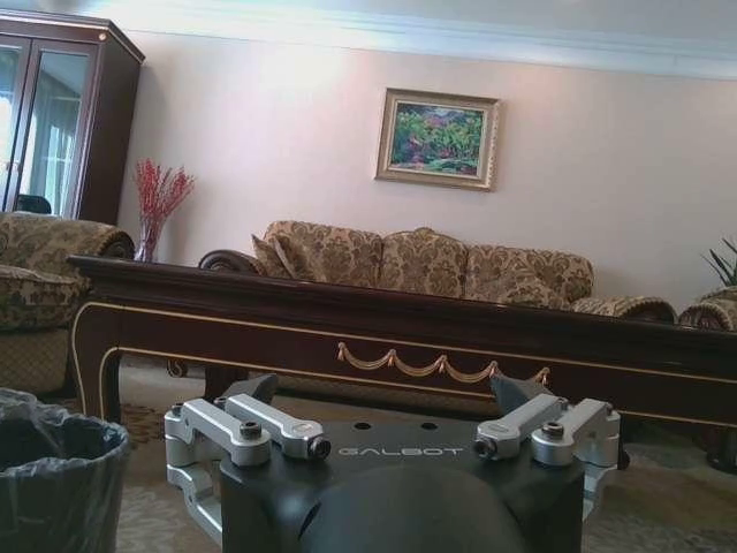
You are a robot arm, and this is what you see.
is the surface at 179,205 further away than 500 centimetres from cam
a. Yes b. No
b
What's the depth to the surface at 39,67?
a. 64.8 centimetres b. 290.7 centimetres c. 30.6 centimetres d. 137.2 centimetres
b
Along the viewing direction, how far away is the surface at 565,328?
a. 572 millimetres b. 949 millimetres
b
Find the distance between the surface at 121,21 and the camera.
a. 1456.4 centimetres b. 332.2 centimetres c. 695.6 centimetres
b
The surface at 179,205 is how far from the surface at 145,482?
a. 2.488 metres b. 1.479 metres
a
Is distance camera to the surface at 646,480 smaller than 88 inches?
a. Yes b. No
a
